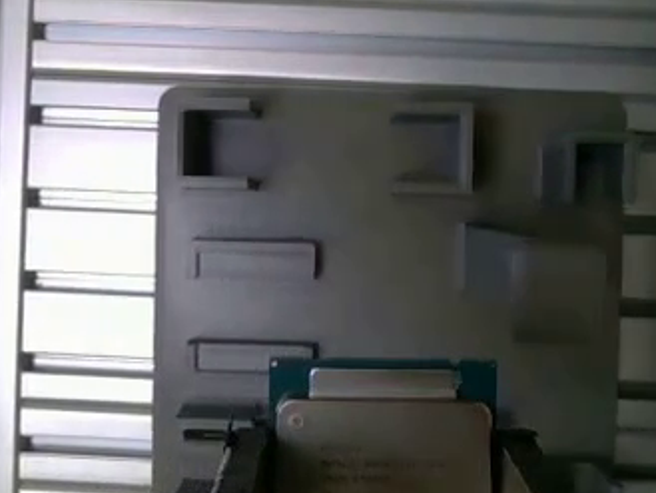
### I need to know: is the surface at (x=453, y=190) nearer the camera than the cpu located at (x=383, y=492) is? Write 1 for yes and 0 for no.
0

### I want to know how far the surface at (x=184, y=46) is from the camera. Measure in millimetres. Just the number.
369

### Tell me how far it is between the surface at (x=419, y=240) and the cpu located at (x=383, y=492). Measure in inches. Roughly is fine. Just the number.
9

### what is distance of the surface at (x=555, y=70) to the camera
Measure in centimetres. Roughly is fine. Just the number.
37

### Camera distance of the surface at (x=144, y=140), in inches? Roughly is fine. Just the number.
15

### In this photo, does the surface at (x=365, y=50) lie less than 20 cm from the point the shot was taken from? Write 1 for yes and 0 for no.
0

